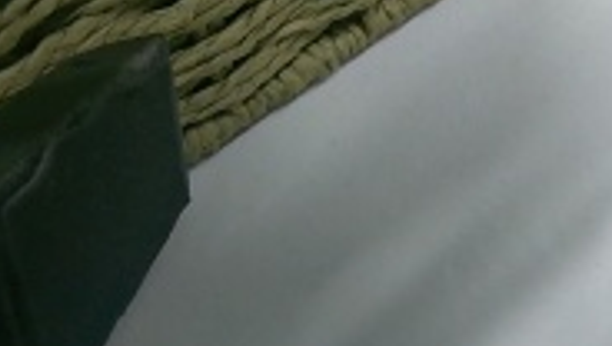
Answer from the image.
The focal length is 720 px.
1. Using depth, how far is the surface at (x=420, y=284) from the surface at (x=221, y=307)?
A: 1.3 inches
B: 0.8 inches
A
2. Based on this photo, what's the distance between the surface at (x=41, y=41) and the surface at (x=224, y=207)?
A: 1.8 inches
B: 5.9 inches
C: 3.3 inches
A
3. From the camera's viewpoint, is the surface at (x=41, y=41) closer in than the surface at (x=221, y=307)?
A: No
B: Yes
B
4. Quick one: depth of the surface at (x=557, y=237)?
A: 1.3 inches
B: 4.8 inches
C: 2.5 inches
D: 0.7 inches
B
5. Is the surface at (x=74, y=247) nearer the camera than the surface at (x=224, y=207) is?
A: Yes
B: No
A
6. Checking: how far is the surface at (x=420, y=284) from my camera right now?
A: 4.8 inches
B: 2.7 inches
A
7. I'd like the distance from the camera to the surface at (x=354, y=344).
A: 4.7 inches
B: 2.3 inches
A
